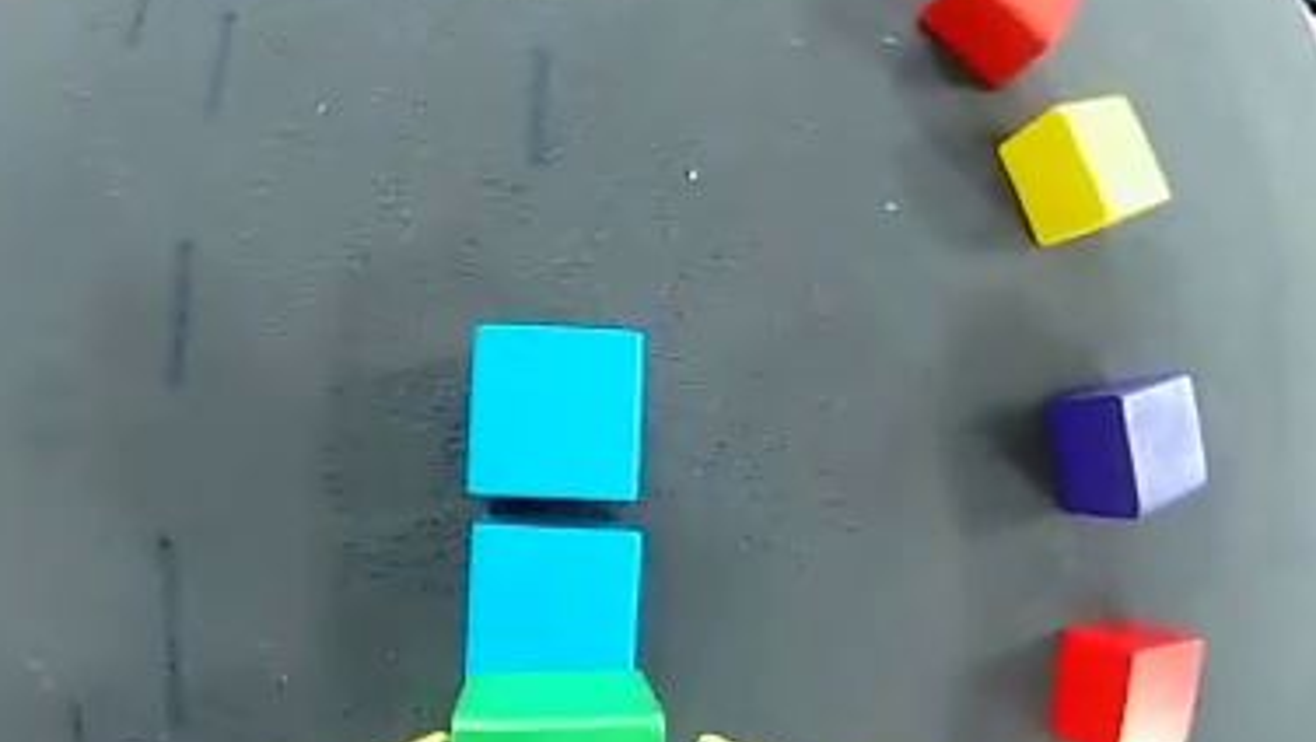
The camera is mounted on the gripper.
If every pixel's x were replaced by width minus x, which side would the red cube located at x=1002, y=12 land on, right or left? Left.
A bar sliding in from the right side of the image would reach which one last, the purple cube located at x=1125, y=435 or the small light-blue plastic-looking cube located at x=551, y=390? The small light-blue plastic-looking cube.
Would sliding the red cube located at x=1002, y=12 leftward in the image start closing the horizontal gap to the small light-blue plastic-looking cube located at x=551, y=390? Yes.
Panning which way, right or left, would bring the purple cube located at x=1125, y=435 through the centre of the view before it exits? Right.
